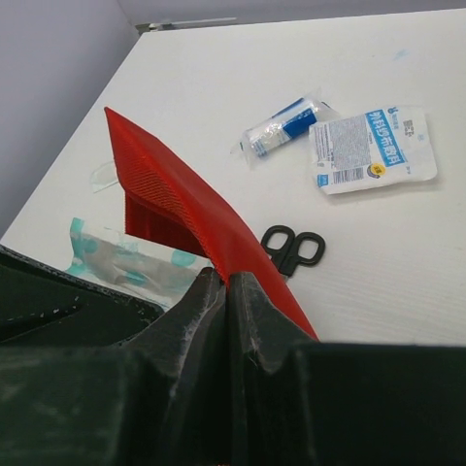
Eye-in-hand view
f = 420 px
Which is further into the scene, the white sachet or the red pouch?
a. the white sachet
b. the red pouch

a

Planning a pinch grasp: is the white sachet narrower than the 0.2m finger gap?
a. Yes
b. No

a

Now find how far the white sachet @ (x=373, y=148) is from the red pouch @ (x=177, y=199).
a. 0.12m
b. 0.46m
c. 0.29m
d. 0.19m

c

